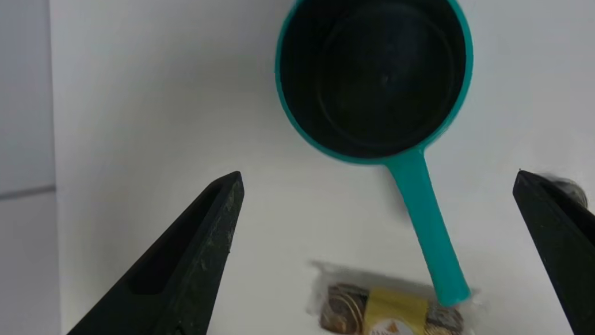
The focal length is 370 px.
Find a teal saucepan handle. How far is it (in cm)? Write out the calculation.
Pixel: (406, 164)
Endpoints: (402, 153), (460, 301)
Apparent span = √((460 - 402)² + (301 - 153)²) = 159 px
Real span ≈ 8.7 cm
Depth = focal length · real span / apparent span = 370 · 8.7 / 159 = 20.2 cm
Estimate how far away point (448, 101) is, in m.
0.25
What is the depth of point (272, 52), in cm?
28.6
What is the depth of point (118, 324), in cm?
6.7
